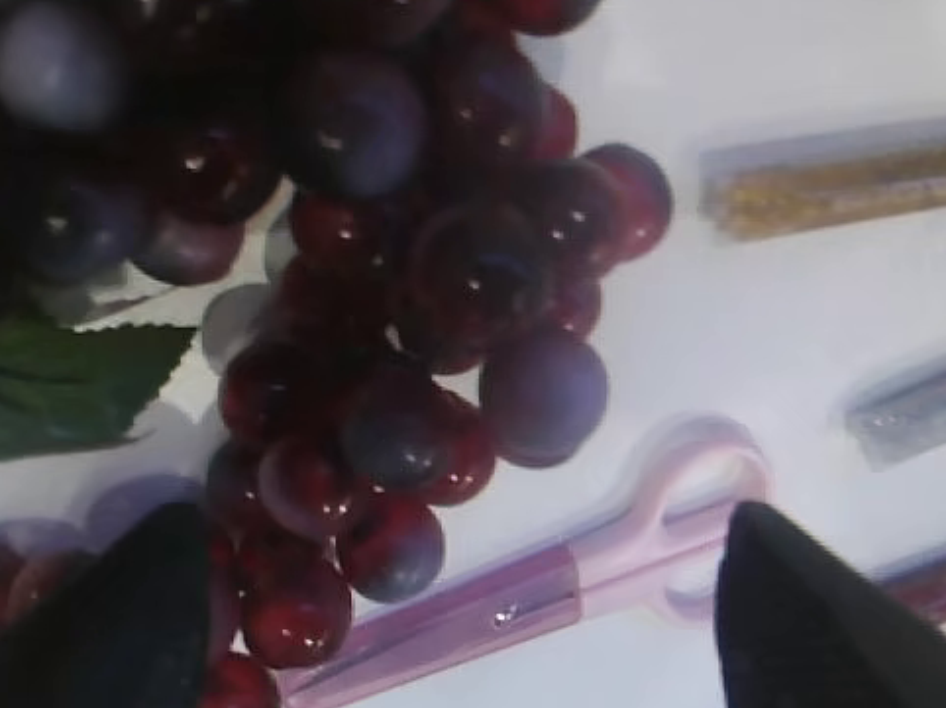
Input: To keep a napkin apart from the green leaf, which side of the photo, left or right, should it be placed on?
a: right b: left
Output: a
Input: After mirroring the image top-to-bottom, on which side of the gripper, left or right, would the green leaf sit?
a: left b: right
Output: a
